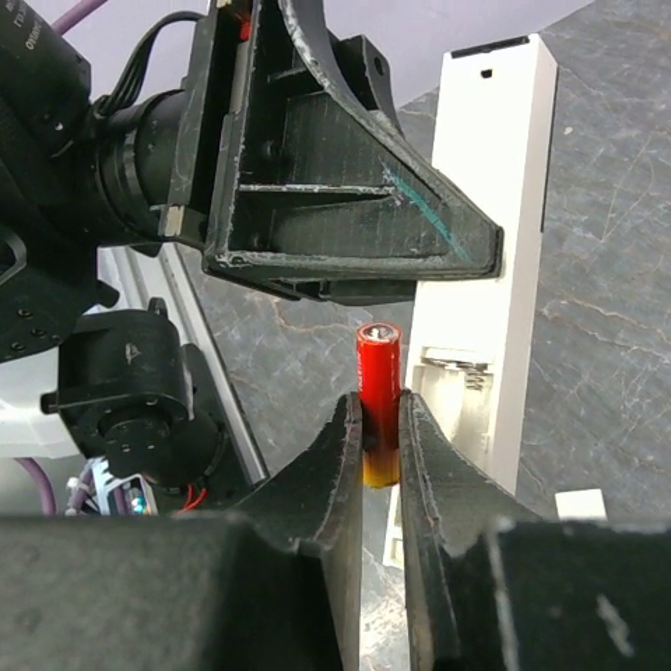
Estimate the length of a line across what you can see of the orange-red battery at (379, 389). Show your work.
Actual size ≈ 4.1 cm
Edges: (379, 322), (379, 488)
Size in the image = 488 - 322 = 166 px
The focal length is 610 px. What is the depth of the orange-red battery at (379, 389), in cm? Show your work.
Depth = focal length · actual size / size in the image = 610 · 4.1 / 166 = 15.1 cm
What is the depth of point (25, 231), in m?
0.243
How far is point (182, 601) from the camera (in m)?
0.031
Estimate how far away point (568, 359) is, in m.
0.436
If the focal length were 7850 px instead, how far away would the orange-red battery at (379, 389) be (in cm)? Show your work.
Depth = focal length · actual size / size in the image = 7850 · 4.1 / 166 = 193.9 cm
